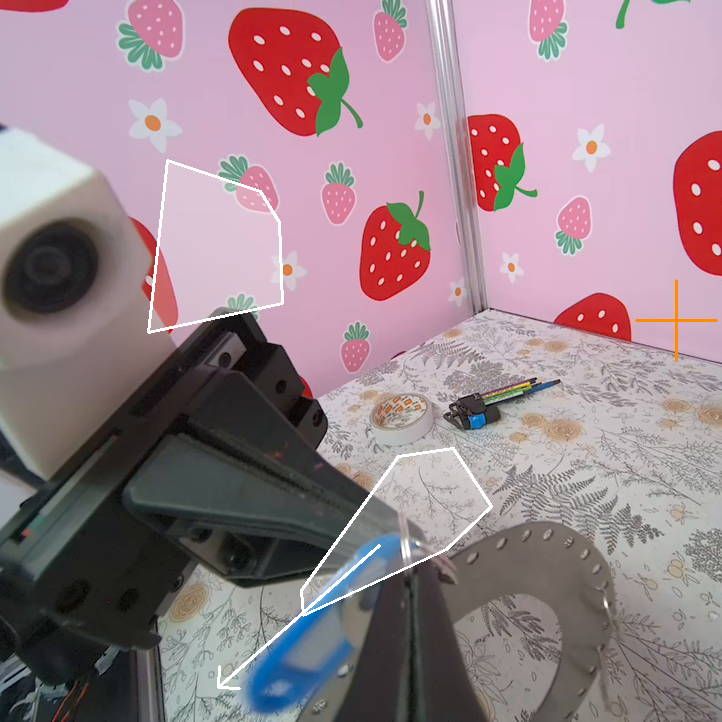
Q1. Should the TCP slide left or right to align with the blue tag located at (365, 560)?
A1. left

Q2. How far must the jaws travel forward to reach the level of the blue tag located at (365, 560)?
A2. 6 mm

